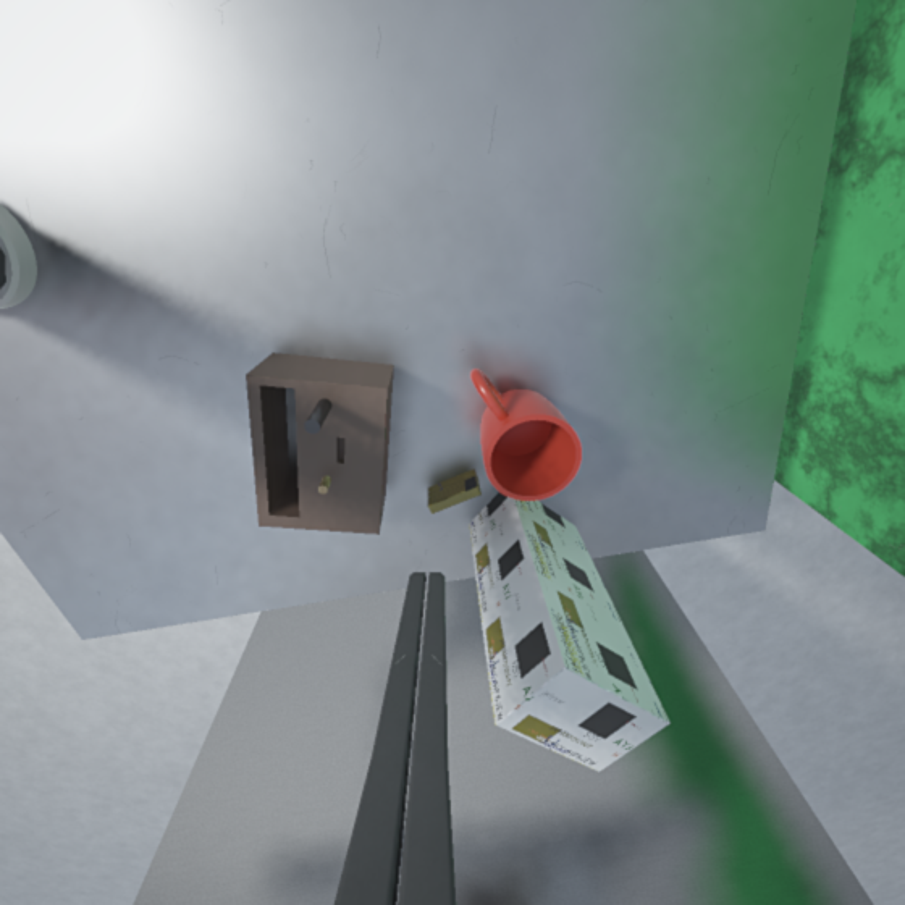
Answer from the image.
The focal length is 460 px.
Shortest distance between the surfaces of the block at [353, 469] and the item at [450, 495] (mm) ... 41
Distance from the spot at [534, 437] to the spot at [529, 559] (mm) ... 129
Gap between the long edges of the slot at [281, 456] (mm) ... 26
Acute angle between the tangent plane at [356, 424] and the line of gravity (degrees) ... 90
